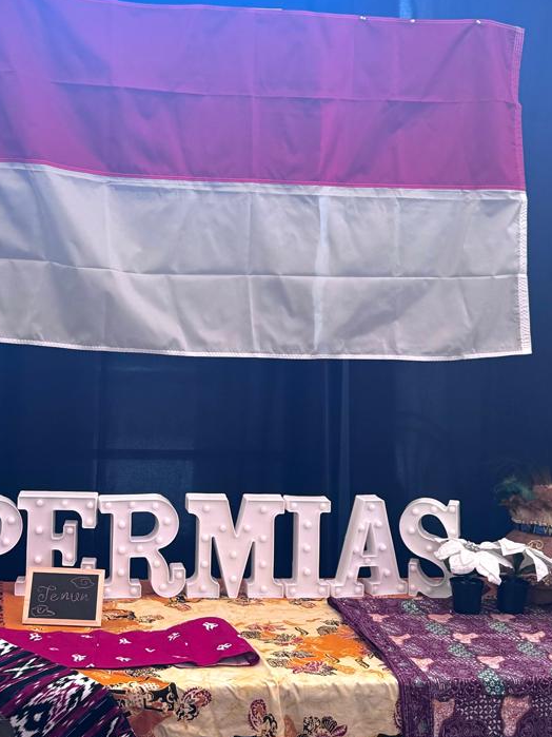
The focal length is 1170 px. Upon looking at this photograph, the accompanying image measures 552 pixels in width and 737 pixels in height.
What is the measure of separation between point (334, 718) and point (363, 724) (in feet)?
0.21

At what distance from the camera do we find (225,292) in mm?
3168

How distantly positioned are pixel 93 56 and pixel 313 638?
155cm

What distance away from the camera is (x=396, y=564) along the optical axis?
328 cm

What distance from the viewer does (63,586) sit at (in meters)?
2.82

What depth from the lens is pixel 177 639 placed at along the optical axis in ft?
8.90

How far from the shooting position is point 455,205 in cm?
330

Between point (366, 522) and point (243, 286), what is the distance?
0.70 meters

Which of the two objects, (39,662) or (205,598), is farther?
(205,598)

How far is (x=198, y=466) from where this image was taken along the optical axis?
3.23m

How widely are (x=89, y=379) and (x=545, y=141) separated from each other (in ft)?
4.88

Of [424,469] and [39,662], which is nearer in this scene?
[39,662]

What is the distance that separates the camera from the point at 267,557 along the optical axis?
318 cm

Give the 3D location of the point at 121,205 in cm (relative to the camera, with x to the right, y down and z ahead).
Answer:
(-41, -43, 305)

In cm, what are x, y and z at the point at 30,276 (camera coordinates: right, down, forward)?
(-64, -24, 299)

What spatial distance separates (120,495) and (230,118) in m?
1.05

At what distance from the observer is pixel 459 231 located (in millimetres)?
3311

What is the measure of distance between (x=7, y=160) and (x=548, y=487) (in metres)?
1.67

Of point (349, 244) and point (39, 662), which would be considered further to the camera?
point (349, 244)

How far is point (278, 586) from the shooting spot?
126 inches

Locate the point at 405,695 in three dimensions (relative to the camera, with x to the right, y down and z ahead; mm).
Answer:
(255, 653, 2557)
